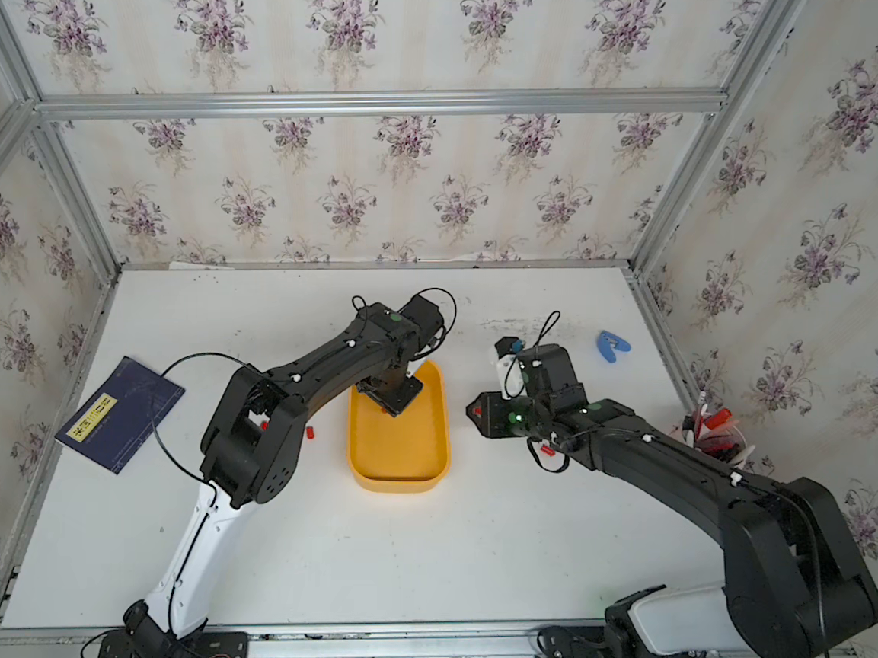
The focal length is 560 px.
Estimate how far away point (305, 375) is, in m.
0.617
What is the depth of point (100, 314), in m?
1.204
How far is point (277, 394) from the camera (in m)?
0.598
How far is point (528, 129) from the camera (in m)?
1.042
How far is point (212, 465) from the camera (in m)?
0.604
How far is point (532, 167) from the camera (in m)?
1.104
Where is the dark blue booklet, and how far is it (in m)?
(110, 427), 0.959 m
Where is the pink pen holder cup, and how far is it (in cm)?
(719, 435), 86.1 cm
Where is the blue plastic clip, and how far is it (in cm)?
(605, 340), 108.5 cm
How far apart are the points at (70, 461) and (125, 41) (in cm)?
69.8
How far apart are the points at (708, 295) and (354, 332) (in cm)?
77.6
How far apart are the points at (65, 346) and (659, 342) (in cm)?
118.6
